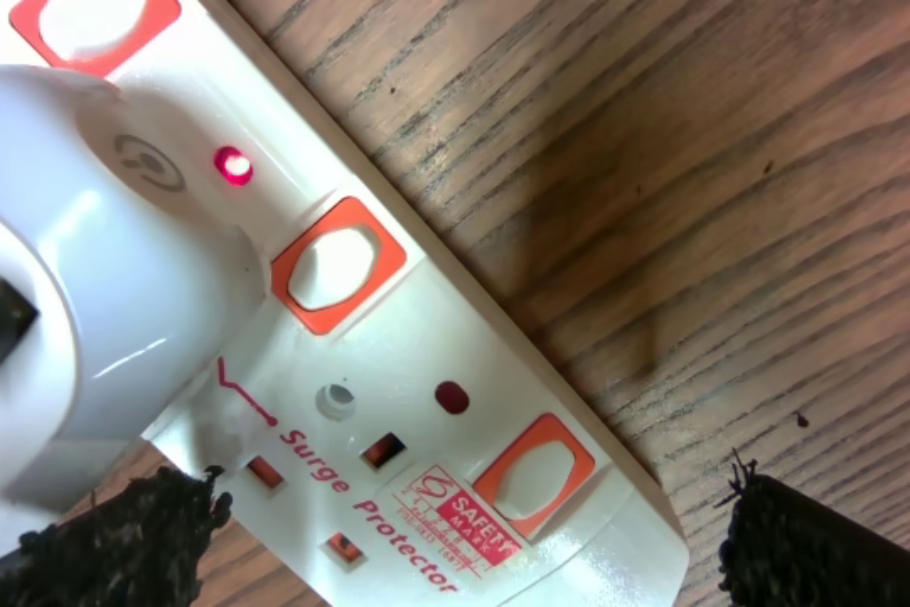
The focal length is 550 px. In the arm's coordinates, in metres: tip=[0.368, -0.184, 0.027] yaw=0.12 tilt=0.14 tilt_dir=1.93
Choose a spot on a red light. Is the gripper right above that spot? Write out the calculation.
Red light: pixel (233, 162)
Going straight down, the gripper lands at: (474, 472)
Error right in the picture: about -0.040 m
Error up in the picture: about 0.056 m
Picture right, in the arm's axes = (cos(yaw), sin(yaw)) = (cos(0.12), sin(0.12)) = (0.993, 0.120)
Picture up, in the arm's axes = (-sin(yaw), cos(yaw)) = (-0.120, 0.993)
Move = error right * picture right + error up * picture up = -0.040 * (0.993, 0.120) + 0.056 * (-0.120, 0.993) = (-0.046, 0.051) m
Target = tip + move = (0.368, -0.184) + (-0.046, 0.051) = (0.322, -0.133) m
Distance to move = sqrt((-0.046)^2 + 0.051^2) = 0.069 m
Lined up (within 0.02 m)? 0.069 >= 0.02, so no
